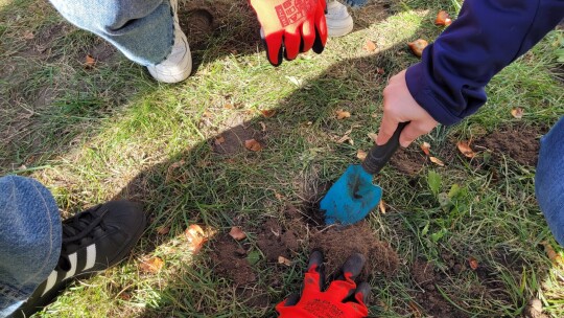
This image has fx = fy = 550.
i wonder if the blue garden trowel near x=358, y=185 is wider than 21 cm No
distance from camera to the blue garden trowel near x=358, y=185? About 107.4 cm
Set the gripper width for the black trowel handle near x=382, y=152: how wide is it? About 3.5 cm
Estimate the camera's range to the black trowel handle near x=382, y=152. About 91.7 cm
